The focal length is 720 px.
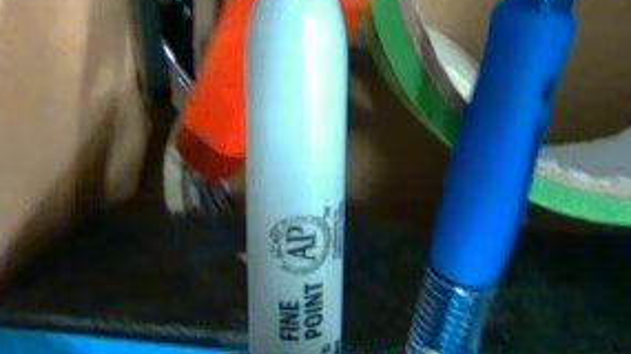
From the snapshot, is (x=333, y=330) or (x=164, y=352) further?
(x=164, y=352)

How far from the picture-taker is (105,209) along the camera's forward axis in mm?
181

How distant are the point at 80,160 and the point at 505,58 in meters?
0.09

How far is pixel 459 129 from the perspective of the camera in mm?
110

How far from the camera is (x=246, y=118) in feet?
0.24

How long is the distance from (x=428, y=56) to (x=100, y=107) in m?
0.07

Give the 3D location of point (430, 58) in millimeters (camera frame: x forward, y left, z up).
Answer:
(110, -18, 18)

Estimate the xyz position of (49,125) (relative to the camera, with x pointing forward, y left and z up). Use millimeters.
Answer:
(128, 48, 9)

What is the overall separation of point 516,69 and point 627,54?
0.09m

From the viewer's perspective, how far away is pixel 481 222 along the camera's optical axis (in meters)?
0.10

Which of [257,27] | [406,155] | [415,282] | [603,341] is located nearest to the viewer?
[257,27]

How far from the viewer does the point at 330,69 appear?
0.07 meters

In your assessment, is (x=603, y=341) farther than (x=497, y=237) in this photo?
Yes

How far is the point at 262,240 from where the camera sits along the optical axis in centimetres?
7.6

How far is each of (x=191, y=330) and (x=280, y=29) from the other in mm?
85

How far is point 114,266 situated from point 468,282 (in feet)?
0.28

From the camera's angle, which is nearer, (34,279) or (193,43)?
(193,43)

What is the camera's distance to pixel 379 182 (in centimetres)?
19.6

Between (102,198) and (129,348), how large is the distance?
0.05 metres

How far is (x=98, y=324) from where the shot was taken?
0.466 ft

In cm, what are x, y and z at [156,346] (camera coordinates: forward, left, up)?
(13.7, 3.0, -3.2)

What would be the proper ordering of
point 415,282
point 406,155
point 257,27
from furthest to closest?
point 406,155, point 415,282, point 257,27

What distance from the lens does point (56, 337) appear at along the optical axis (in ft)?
0.47
